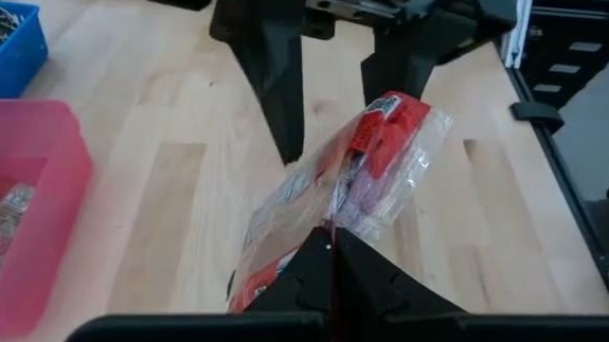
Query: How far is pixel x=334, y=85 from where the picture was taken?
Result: 16.8in
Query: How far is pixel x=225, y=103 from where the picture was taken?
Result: 15.5in
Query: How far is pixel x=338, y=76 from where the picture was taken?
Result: 17.2in
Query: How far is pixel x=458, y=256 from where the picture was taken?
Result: 12.0in
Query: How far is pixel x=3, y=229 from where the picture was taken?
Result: 9.8in
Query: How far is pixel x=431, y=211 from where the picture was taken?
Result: 13.1in
